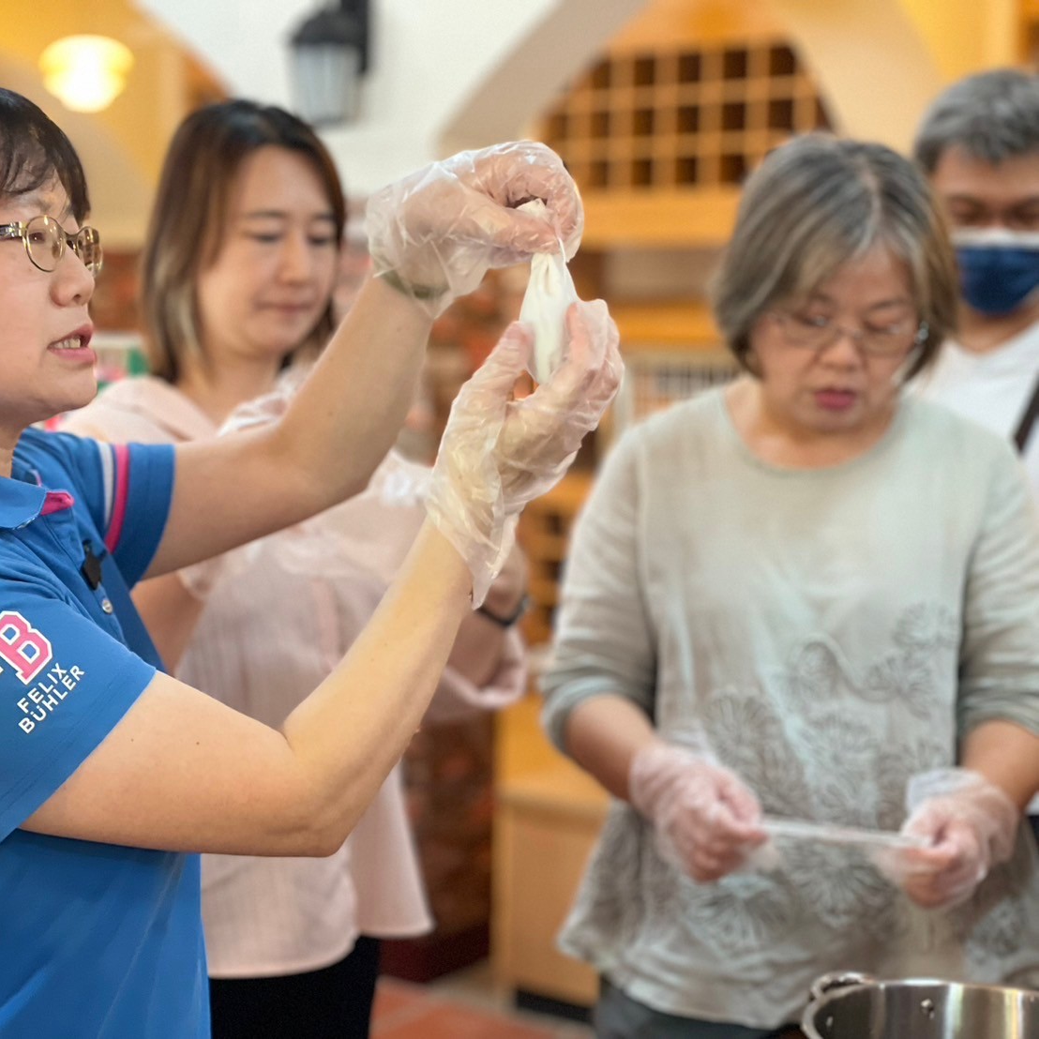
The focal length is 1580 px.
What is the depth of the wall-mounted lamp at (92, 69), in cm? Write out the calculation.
Edge pixels: (38, 63), (133, 63)
True span ~ 31.1 cm
Apparent span = 133 - 38 = 95 px
Depth = focal length * true span / apparent span = 1580 * 31.1 / 95 = 517.2 cm
